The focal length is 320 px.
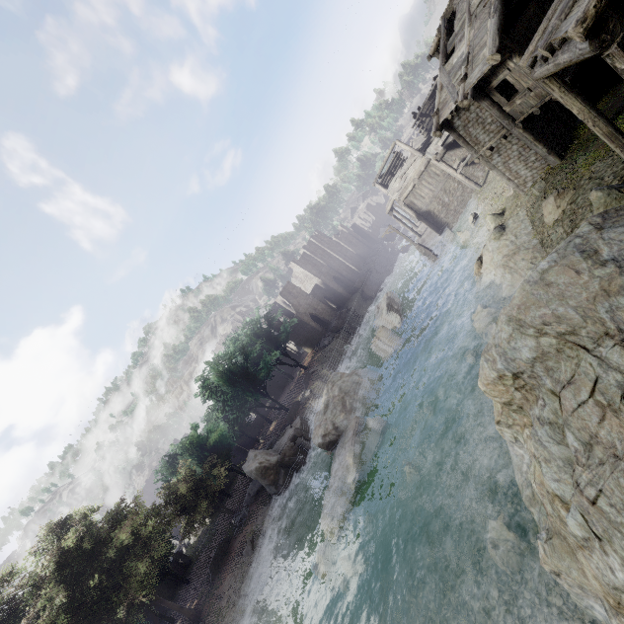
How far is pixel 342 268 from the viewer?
2486 inches

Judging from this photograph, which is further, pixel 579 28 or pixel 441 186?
pixel 441 186

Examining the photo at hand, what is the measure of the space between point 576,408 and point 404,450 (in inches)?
478

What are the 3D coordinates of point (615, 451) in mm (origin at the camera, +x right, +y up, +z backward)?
(5257, -2419, -5450)

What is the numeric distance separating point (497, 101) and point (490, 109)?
1.25 feet

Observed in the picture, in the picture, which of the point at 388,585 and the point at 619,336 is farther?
the point at 388,585

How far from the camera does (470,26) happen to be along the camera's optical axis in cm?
1489

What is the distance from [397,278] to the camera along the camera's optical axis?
4249 centimetres

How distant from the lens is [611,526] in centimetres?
493

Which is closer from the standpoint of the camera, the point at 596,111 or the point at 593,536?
the point at 593,536

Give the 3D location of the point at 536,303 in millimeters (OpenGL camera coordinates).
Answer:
(5773, 214, -8098)

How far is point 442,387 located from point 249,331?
3246 centimetres

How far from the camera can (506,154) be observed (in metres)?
16.9

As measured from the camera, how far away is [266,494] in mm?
28699

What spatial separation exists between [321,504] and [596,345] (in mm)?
17749

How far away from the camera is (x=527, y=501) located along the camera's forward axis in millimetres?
8978

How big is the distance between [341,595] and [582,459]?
1375 cm

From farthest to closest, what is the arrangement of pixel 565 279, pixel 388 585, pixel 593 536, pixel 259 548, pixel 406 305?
pixel 406 305 → pixel 259 548 → pixel 388 585 → pixel 565 279 → pixel 593 536

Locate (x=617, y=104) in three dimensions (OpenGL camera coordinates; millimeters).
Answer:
(13522, 9191, -13933)

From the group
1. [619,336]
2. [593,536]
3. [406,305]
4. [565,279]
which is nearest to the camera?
[593,536]

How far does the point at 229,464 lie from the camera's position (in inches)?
1192

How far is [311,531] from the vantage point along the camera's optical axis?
20.0m

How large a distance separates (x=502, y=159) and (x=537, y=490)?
16.5m
